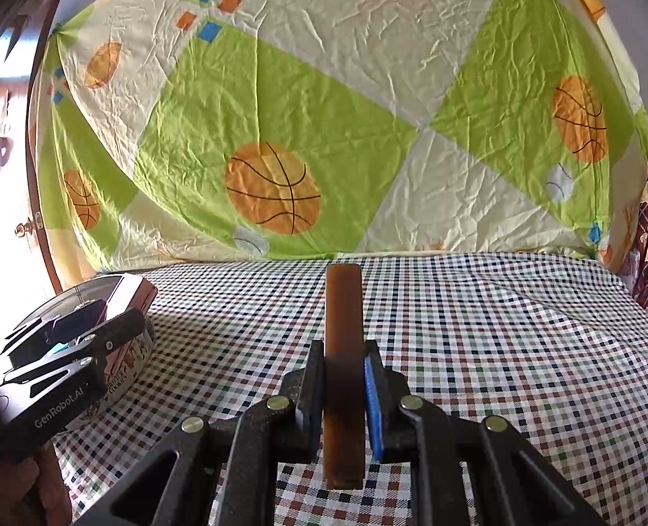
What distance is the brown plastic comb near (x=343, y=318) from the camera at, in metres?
~0.115 m.

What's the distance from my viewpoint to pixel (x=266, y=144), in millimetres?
~399 mm.

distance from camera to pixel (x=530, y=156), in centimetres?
~33.2 cm.

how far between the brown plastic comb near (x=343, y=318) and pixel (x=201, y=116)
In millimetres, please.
~436 mm.

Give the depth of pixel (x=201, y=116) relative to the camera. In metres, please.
~0.385 m.

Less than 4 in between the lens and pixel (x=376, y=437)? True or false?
True.

